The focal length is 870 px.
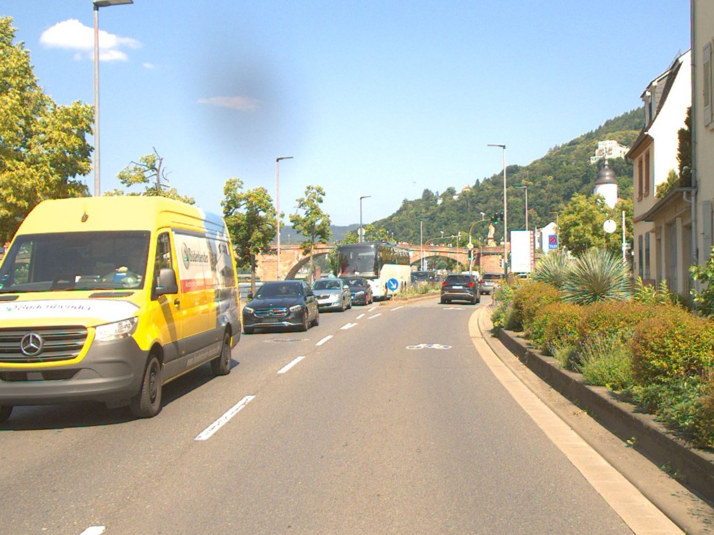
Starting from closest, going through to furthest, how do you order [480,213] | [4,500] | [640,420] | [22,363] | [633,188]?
[4,500] < [640,420] < [22,363] < [633,188] < [480,213]

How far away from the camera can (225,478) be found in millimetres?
6863

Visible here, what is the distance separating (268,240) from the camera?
4685cm

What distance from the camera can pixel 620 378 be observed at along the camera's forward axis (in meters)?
9.29

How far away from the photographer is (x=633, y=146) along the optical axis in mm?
40005

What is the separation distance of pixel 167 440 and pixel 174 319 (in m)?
2.58

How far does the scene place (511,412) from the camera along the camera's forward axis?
9.61 metres

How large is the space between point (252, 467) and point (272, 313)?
59.7 feet

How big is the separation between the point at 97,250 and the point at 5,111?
32.4 feet

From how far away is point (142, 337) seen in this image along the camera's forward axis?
31.8 ft

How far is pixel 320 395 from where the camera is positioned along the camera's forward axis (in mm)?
11533

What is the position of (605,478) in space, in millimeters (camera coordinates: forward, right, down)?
(6330, 1842, 1499)

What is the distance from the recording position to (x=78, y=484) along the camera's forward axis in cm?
689

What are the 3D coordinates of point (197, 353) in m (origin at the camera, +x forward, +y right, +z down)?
(12.12, -2.19, 1.14)

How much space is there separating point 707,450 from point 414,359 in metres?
10.6

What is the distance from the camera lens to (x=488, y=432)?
8.40m

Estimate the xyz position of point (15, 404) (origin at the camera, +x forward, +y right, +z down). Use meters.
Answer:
(9.48, -3.65, 1.40)

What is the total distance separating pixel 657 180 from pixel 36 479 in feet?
110

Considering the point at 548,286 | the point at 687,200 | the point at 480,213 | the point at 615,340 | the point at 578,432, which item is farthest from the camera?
the point at 480,213

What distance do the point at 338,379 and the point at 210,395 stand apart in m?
2.18

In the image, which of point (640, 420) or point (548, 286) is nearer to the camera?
point (640, 420)

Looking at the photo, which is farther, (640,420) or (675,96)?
(675,96)

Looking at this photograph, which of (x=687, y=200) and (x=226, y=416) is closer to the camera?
(x=226, y=416)
